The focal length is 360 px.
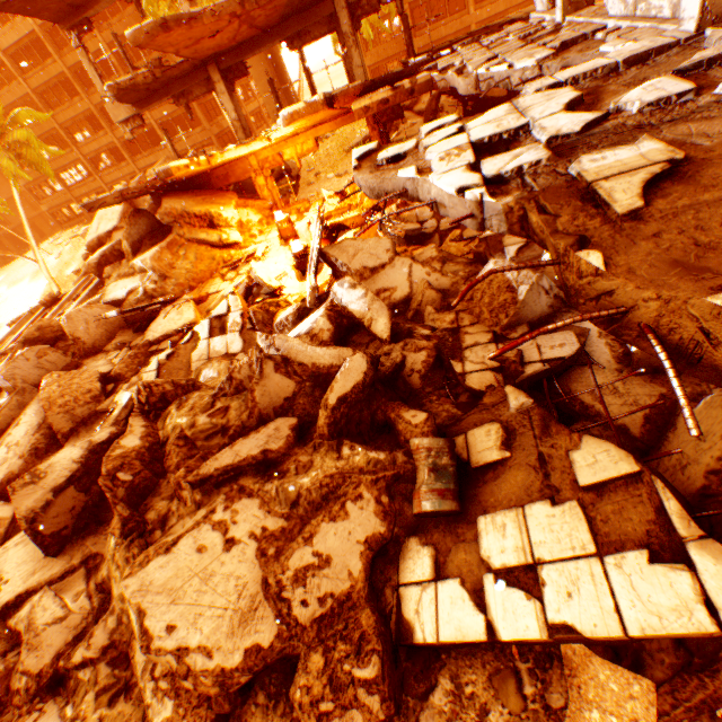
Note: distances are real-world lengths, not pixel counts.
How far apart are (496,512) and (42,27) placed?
50.5 metres

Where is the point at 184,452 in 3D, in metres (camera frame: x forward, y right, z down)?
(5.60, -2.74, 1.43)

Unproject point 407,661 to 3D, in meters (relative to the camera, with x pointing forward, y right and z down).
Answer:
(3.82, 0.50, 3.18)

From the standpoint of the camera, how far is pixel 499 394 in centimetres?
481

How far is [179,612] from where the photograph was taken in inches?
153

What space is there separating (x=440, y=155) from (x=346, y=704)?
549 centimetres

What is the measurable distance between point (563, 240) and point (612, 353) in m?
3.95

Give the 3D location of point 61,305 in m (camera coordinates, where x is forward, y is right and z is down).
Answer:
(18.39, -15.26, -2.84)

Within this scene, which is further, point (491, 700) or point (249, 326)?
point (249, 326)

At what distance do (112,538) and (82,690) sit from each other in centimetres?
176

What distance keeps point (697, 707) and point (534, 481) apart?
7.47ft

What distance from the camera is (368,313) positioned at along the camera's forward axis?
617 centimetres

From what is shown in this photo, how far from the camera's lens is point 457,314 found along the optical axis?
6.68 metres

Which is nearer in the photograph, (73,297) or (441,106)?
(441,106)

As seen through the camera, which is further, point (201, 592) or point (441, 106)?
point (441, 106)

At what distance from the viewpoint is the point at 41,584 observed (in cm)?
552

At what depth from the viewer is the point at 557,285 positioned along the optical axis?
6.04 meters

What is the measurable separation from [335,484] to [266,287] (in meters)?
6.98

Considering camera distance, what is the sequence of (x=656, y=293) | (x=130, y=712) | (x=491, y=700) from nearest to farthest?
(x=656, y=293), (x=491, y=700), (x=130, y=712)

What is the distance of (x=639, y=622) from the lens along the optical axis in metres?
2.57

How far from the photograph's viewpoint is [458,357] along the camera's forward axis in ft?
19.7

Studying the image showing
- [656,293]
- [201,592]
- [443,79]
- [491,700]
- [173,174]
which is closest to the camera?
[656,293]

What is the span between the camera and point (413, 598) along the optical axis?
3.98 m
